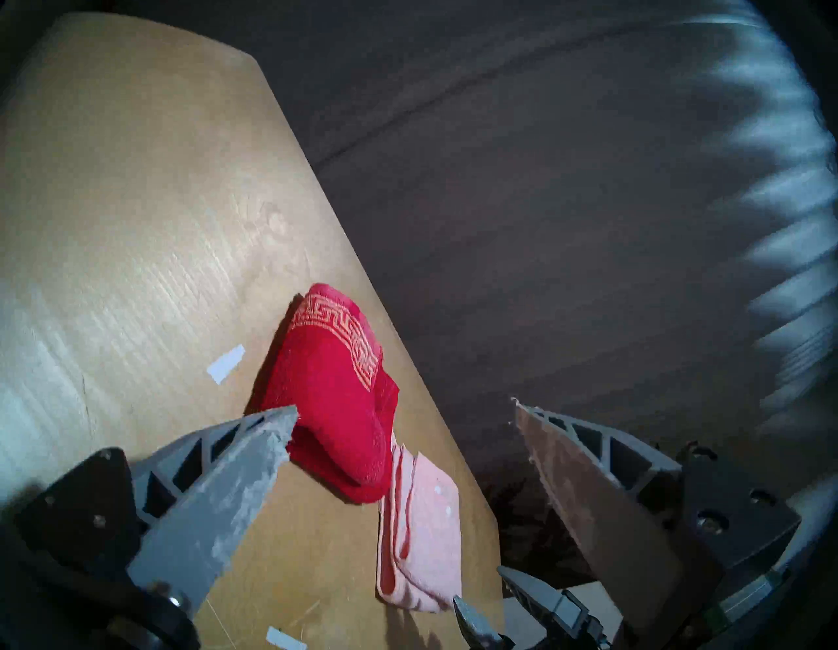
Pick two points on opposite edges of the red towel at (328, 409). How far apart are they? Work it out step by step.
Physical size: about 18.8 cm
Edge pixels: (323, 480), (338, 291)
Apparent size = sqrt((338 - 323)^2 + (480 - 291)^2) = 190 px
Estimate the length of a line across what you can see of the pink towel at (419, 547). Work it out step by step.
Physical size: about 20.0 cm
Edge pixels: (419, 455), (419, 610)
Apparent size = 610 - 455 = 155 px
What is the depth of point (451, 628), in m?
0.401
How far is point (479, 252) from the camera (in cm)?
107.6
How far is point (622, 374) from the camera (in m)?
1.185
